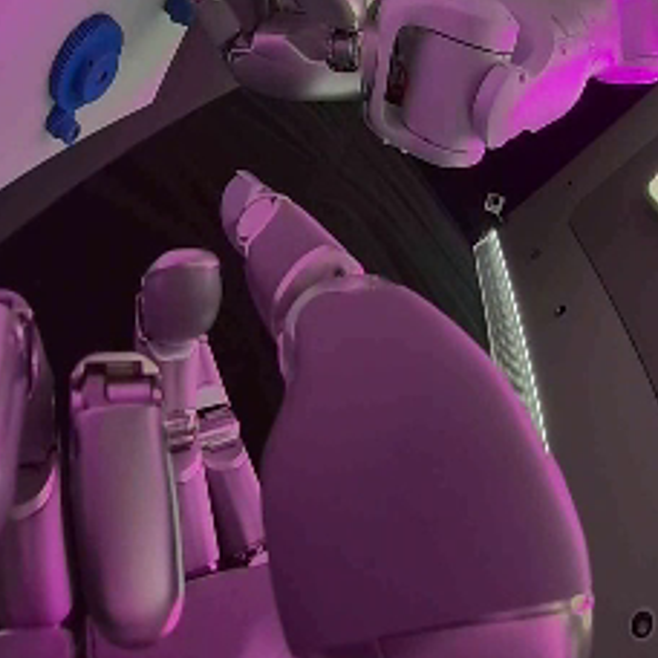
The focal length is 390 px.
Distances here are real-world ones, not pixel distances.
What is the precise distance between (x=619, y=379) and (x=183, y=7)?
1.892 metres

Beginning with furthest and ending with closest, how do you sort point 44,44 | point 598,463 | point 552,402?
point 552,402
point 598,463
point 44,44

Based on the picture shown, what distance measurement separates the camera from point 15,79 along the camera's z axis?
162 mm

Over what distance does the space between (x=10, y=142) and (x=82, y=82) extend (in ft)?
0.197

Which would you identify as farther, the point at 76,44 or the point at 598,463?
the point at 598,463

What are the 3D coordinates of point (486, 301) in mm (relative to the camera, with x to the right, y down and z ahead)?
(1053, -148, 2498)

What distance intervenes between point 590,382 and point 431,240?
1.120 m

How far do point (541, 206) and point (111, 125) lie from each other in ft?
9.005

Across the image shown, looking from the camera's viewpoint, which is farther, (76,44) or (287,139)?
(287,139)

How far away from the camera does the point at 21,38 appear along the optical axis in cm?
14.7

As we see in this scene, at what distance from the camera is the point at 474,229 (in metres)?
2.717

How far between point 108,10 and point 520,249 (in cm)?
262.9

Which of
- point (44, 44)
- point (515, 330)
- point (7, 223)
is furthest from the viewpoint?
point (515, 330)

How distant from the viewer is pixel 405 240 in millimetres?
2008

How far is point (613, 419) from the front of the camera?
1402 millimetres

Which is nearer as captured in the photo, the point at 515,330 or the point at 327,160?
the point at 327,160

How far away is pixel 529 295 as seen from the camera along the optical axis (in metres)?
2.152

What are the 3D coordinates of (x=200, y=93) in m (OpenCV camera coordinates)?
(-0.186, -0.285, 0.521)

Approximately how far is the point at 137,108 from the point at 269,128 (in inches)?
45.85

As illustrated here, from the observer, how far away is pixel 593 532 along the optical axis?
4.051ft

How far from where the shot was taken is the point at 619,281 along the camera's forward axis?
1.685 m

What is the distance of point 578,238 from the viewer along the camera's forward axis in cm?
203.6

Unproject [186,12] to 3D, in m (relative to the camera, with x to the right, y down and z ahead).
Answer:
(-0.110, -0.207, 0.262)
